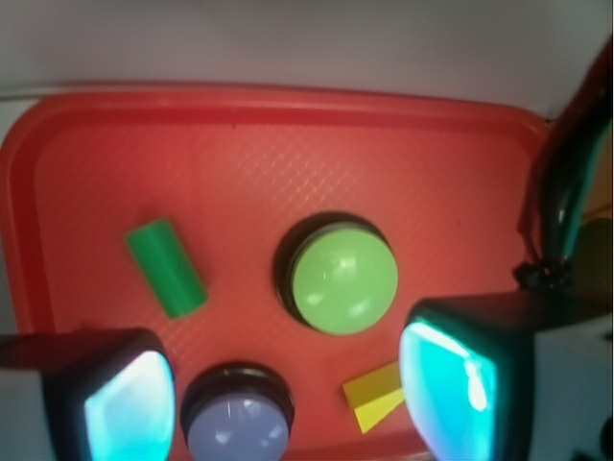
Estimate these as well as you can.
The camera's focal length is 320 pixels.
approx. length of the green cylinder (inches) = 2.3
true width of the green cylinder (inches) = 1.1
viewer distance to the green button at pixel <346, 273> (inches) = 7.7
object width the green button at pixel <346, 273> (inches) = 2.7
